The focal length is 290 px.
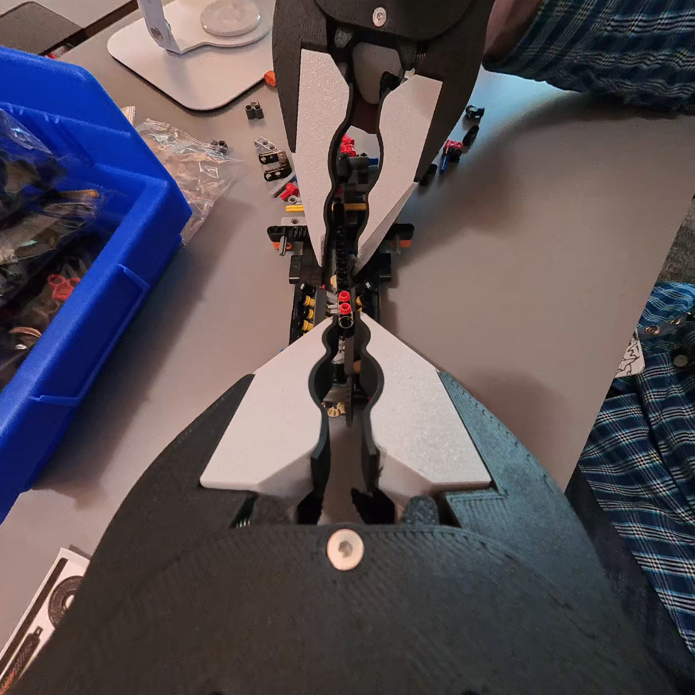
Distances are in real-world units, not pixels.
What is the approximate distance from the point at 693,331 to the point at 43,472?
0.46 m

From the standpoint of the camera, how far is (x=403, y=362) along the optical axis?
0.10 metres

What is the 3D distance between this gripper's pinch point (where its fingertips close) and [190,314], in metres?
0.13

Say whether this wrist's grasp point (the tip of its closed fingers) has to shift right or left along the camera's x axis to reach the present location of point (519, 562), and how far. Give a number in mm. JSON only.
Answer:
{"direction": "right", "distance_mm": 28}

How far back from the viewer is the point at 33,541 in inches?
6.41

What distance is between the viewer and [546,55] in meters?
0.22

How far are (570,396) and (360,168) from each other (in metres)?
0.22

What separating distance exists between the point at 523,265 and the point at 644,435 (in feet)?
0.59

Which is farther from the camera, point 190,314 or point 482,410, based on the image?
point 190,314

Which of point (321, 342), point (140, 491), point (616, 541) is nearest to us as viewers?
point (140, 491)

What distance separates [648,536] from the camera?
0.21 meters

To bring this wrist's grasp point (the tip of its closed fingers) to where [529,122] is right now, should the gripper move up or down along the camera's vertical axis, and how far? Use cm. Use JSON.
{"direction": "up", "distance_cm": 19.3}

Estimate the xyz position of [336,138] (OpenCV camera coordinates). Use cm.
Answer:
(-0.6, -10.8, 15.1)

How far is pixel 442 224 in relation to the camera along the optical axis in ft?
0.77

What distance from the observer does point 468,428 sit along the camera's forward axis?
7.6cm

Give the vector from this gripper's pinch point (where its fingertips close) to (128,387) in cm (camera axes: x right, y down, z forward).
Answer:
(-14.3, 4.2, 3.9)

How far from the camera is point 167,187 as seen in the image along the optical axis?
0.18 m

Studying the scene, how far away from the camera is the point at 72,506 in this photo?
16.8 cm

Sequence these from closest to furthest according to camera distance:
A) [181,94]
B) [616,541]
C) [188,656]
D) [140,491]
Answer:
[188,656] < [140,491] < [616,541] < [181,94]

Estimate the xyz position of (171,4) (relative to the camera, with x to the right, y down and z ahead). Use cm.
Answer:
(-19.5, -37.8, 32.2)

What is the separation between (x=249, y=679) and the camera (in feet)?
0.12

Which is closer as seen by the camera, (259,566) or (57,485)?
(259,566)

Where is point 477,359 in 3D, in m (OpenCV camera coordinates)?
(0.088, 0.008, 0.198)

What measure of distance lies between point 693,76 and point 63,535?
1.758ft

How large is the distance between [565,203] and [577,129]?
9.2cm

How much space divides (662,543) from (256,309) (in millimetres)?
339

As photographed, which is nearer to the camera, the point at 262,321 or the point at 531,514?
the point at 531,514
